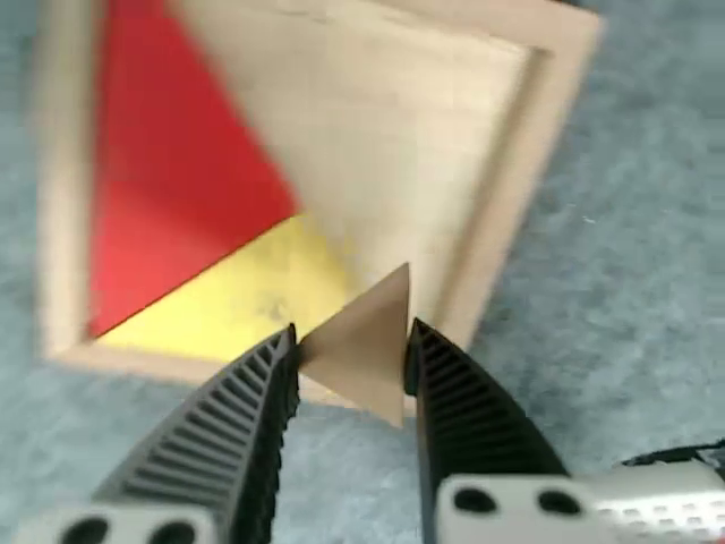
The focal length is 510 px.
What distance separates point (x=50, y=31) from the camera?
about 104 mm

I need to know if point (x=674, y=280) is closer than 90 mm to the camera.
no

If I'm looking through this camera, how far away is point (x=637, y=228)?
about 143 mm

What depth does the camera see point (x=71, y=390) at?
about 164 mm

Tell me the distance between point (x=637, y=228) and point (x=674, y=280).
about 24 mm

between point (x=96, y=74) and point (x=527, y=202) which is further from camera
point (x=527, y=202)

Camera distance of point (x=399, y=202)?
about 133 mm

